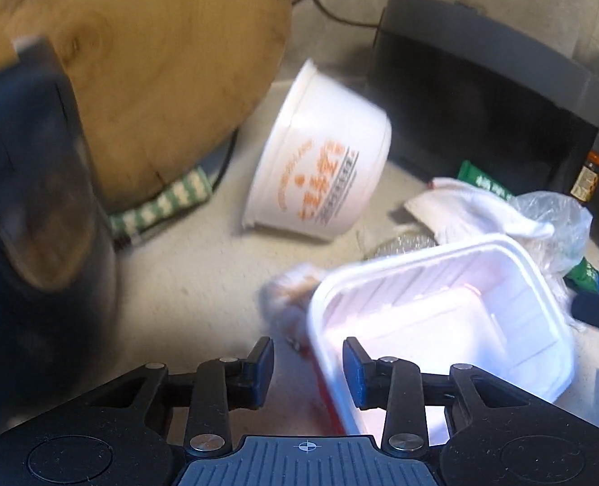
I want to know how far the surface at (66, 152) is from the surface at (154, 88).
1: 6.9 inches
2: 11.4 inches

1

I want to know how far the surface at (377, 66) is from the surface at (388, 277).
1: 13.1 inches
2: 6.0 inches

1

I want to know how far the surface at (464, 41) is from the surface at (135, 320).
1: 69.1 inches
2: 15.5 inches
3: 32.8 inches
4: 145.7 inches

2

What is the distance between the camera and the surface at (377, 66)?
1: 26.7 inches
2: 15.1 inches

2

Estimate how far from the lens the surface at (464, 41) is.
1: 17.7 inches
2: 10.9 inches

2

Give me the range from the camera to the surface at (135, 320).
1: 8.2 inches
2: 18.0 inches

1

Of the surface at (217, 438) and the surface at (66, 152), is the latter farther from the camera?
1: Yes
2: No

1

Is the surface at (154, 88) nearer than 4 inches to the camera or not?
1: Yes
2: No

2

